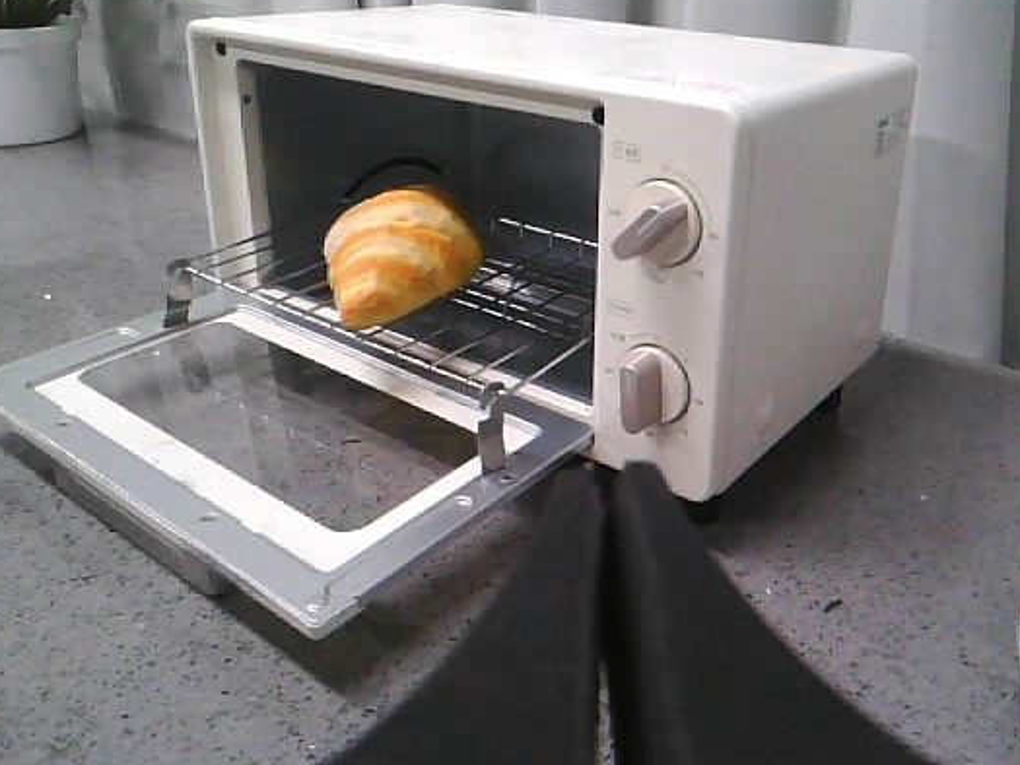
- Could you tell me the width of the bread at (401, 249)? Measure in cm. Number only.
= 7.9
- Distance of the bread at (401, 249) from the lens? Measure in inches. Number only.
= 19.0
